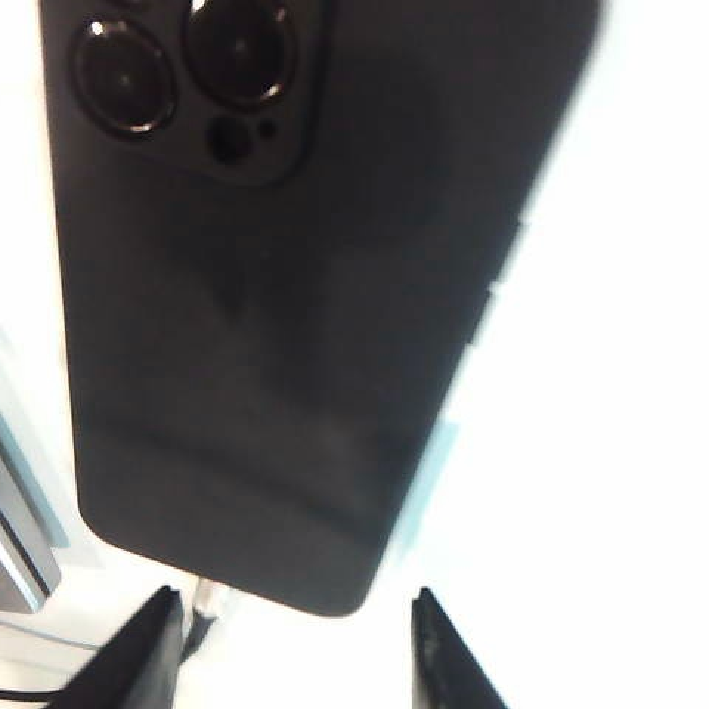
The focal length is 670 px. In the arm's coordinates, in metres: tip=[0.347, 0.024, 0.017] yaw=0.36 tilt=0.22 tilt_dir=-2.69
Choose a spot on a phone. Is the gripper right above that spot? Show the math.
Phone: at (293, 177)
Where the gripper would land: (373, 418)
Offset right in the picture ≈ -0.014 m
Offset up in the picture ≈ 0.048 m
Picture right, in the arm's axes = (cos(yaw), sin(yaw)) = (cos(0.36), sin(0.36)) = (0.936, 0.352)
Picture up, in the arm's axes = (-sin(yaw), cos(yaw)) = (-0.352, 0.936)
Move = offset right * picture right + offset up * picture up = -0.014 * (0.936, 0.352) + 0.048 * (-0.352, 0.936) = (-0.030, 0.040) m
Target = tip + move = (0.347, 0.024) + (-0.030, 0.040) = (0.317, 0.064) m
Distance to move = sqrt((-0.030)^2 + 0.040^2) = 0.050 m
Lined up (within 0.02 m)? 0.050 >= 0.02, so no
